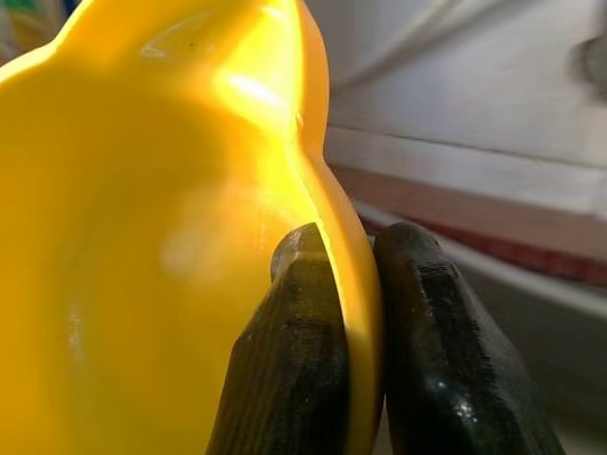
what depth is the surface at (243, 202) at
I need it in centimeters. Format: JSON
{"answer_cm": 12.4}

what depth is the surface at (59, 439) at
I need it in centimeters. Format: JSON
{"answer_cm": 12.6}

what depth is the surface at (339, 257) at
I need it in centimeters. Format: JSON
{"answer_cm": 6.4}

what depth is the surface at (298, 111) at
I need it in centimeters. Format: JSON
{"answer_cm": 7.1}

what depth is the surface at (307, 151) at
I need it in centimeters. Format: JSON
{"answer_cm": 7.0}

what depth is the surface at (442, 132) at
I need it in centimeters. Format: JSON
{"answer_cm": 36.2}

